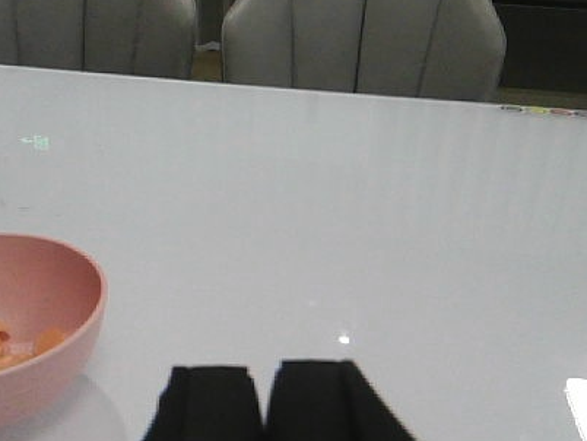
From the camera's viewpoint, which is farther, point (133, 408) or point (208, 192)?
point (208, 192)

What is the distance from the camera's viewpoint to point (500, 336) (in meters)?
0.449

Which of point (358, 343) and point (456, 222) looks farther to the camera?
point (456, 222)

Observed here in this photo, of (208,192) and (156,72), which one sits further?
(156,72)

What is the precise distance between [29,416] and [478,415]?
22.4 centimetres

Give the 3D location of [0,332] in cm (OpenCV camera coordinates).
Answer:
(-15.9, 6.1, 38.2)

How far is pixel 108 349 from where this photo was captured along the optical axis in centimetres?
40.4

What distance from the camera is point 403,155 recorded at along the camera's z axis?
715mm

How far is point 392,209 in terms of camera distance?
1.966 feet

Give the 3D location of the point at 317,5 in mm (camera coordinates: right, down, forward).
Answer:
(42, -379, 1274)

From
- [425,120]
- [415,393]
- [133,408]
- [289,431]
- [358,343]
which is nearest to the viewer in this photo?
[289,431]

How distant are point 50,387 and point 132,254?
0.193 m

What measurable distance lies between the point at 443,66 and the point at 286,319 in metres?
0.880

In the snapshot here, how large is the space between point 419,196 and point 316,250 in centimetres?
14.0

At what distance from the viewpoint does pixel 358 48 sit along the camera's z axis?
51.28 inches

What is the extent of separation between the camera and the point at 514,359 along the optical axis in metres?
0.428

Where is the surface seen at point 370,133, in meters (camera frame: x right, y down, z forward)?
(0.081, -0.092, 0.766)

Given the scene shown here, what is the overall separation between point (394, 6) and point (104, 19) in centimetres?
53.9

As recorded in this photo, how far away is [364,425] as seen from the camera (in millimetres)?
93

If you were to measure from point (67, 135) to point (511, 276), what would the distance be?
0.442m

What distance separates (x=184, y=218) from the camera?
1.841 ft

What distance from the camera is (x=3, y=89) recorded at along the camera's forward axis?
828mm

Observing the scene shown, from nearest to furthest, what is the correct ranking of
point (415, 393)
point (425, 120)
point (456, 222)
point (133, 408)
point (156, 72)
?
point (133, 408) → point (415, 393) → point (456, 222) → point (425, 120) → point (156, 72)
